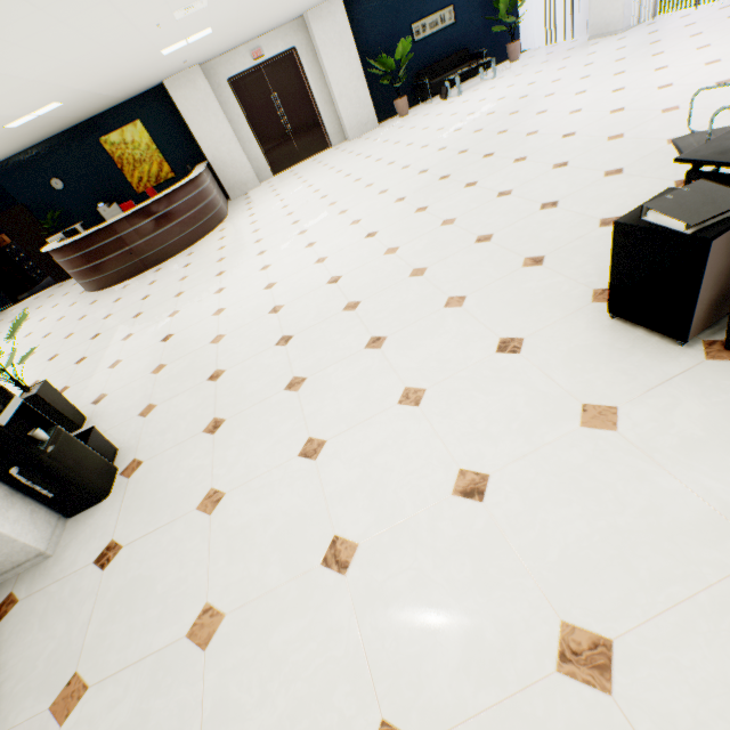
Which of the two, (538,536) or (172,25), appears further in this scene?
(172,25)

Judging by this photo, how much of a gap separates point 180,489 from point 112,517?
56 centimetres

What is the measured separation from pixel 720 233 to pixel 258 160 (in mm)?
11864

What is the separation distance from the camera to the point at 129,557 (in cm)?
231

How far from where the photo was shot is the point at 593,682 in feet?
3.99

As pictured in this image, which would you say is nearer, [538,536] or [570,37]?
[538,536]

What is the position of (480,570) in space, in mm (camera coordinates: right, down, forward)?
(497, 885, 1568)

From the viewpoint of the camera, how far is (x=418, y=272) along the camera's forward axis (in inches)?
144

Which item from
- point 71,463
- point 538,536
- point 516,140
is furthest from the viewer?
point 516,140

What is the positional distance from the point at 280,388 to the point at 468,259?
6.99 feet

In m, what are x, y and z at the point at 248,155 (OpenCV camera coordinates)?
(-3.46, -6.20, 10.80)

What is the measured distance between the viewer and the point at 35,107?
6.05 m

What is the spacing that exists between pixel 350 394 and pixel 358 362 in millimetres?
346

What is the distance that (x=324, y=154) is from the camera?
1091 cm

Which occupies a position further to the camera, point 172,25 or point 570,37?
point 570,37

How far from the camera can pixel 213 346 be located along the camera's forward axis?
410 centimetres

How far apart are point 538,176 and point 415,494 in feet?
13.7

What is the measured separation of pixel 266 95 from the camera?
1025 centimetres

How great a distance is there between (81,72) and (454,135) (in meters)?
6.17

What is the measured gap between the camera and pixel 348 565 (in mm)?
1787

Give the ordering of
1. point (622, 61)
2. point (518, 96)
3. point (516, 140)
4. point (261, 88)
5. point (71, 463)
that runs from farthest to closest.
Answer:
point (261, 88) > point (518, 96) > point (622, 61) > point (516, 140) > point (71, 463)

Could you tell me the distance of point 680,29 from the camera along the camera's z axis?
6863 millimetres

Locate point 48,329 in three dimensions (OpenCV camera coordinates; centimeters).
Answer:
(-641, -73, 739)
